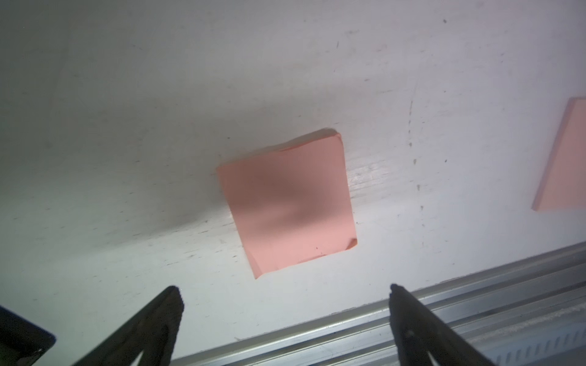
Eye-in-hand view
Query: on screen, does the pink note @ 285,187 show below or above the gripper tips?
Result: Above.
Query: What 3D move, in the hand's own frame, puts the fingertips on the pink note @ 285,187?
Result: Left: 0.3 cm, up: 2.5 cm, forward: 5.4 cm.
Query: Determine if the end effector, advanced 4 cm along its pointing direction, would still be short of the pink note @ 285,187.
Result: Yes.
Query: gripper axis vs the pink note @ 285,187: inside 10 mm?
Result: No.
